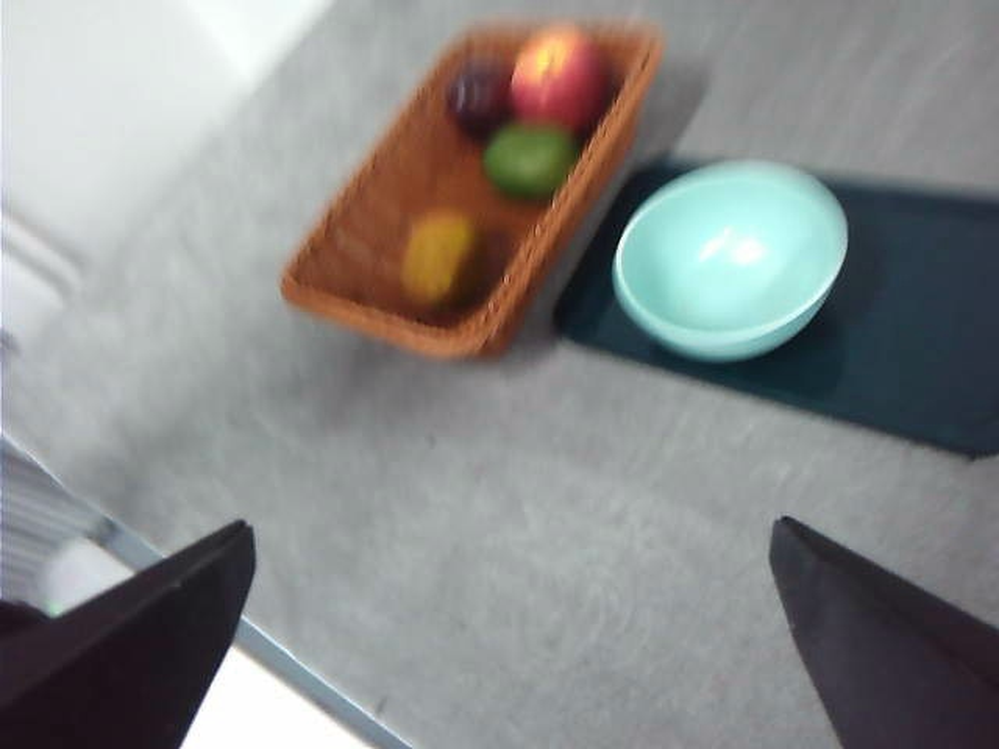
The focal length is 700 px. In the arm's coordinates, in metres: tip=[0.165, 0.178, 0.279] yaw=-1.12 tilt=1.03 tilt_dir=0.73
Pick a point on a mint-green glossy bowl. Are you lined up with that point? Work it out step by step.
Mint-green glossy bowl: at (729, 258)
Going straight down, the gripper lands at: (745, 737)
Error right in the picture ≈ 0.039 m (measured in the arm's xy plane; from this camera angle, the point appears left of the landing spot)
Error up in the picture ≈ 0.262 m
Picture right, in the arm's axes = (cos(yaw), sin(yaw)) = (cos(-1.12), sin(-1.12)) = (0.436, -0.900)
Picture up, in the arm's axes = (-sin(yaw), cos(yaw)) = (0.900, 0.436)
Move = error right * picture right + error up * picture up = 0.039 * (0.436, -0.900) + 0.262 * (0.900, 0.436) = (0.253, 0.079) m
Goal = tip + move = (0.165, 0.178) + (0.253, 0.079) = (0.418, 0.257) m
Distance to move = sqrt(0.253^2 + 0.079^2) = 0.265 m
Lined up (within 0.02 m)? 0.265 >= 0.02, so no
